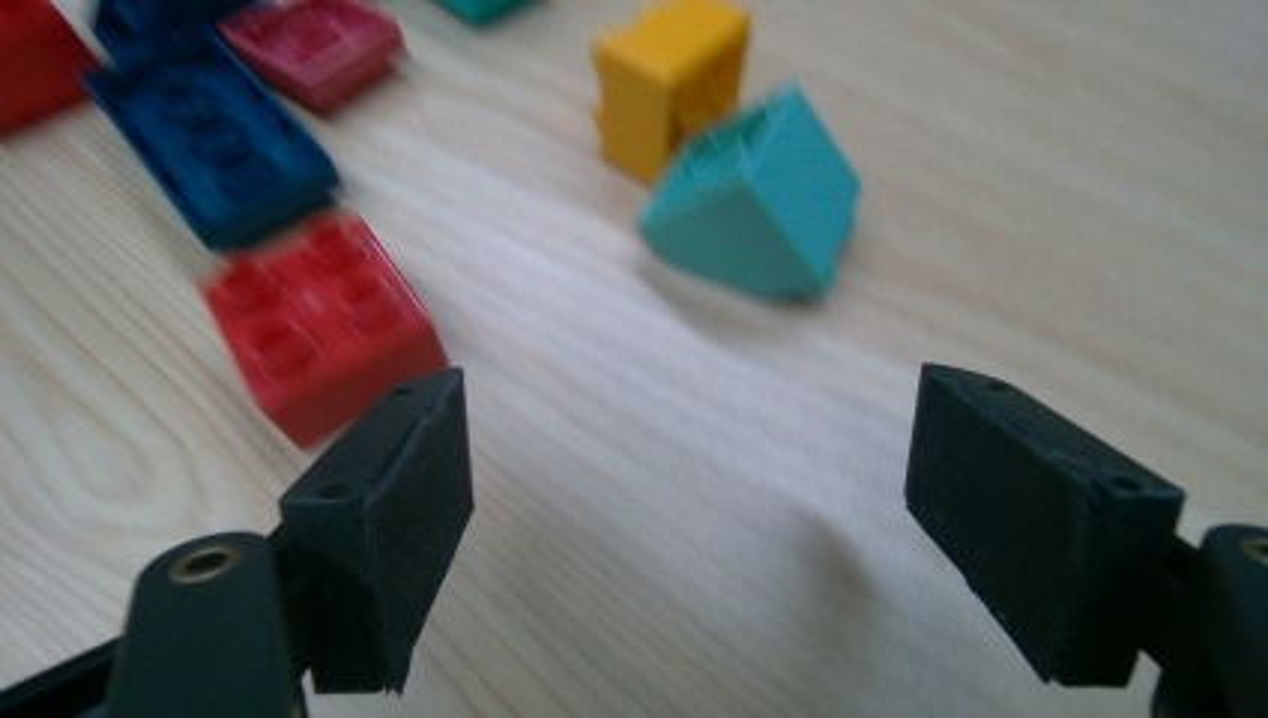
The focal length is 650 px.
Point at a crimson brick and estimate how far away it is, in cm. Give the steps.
Location: (315, 46)
Opposite edges: (240, 56), (399, 56)
Apparent size = 399 - 240 = 159 px
Actual size: about 4.0 cm
Distance = focal length * actual size / apparent size = 650 * 4.0 / 159 = 16.4 cm
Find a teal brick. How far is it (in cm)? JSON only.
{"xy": [758, 192], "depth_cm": 11.9}
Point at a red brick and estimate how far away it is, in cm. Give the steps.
Location: (321, 339)
Opposite edges: (241, 371), (400, 275)
Apparent size = sqrt((400 - 241)^2 + (371 - 275)^2) = 186 px
Actual size: about 3.1 cm
Distance = focal length * actual size / apparent size = 650 * 3.1 / 186 = 10.8 cm
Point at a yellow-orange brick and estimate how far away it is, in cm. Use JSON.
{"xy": [674, 82], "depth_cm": 13.1}
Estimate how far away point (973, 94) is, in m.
0.171
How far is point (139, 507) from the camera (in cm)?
11.1
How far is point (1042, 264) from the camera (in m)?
0.142
